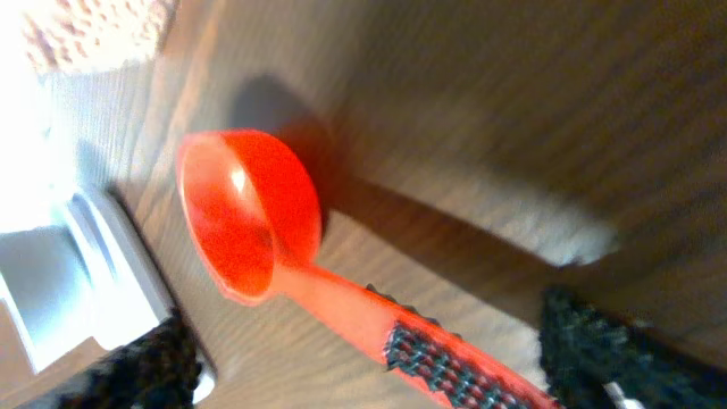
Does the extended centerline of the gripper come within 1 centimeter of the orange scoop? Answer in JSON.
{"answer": false}
